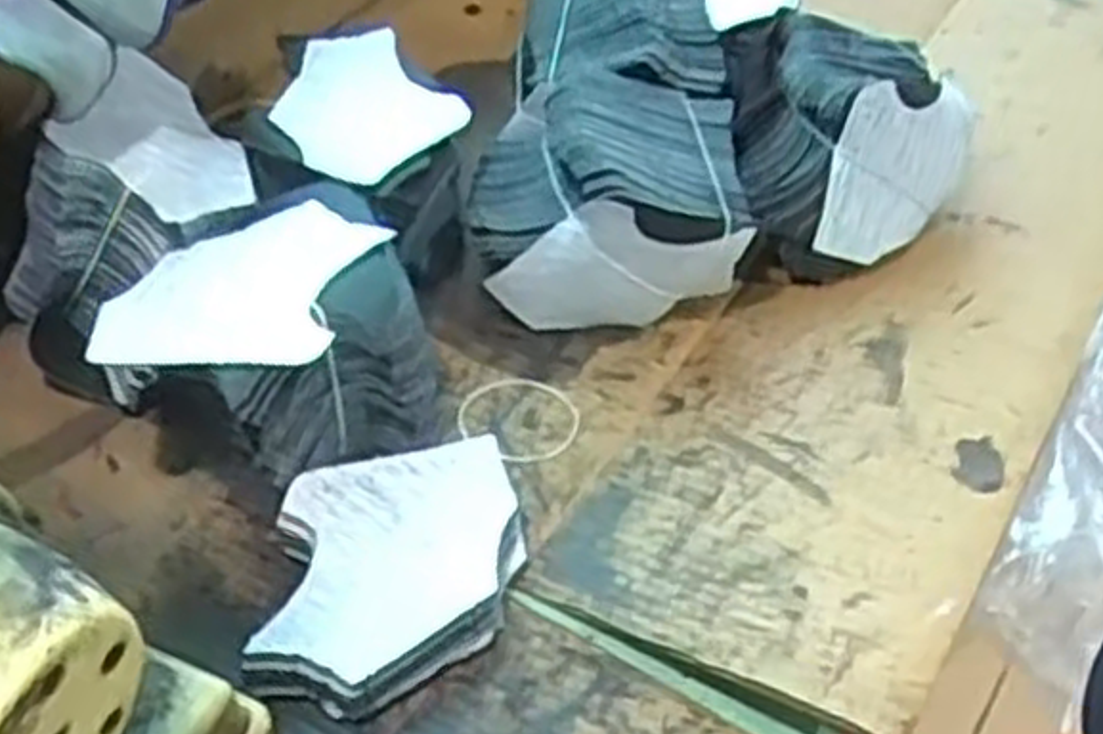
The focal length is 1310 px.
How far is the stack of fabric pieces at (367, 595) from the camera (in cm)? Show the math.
Edge pixels: (378, 457), (376, 713)
True size ≈ 11.9 cm
Size in pixels = √((378 − 376)² + (713 − 457)²) = 256 px
Distance = focal length × true size / size in pixels = 1310 × 11.9 / 256 = 60.9 cm
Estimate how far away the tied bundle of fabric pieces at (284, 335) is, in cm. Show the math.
Edge pixels: (87, 361), (396, 248)
True size ≈ 16.3 cm
Size in pixels = √((396 − 87)² + (361 − 248)²) = 329 px
Distance = focal length × true size / size in pixels = 1310 × 16.3 / 329 = 64.9 cm
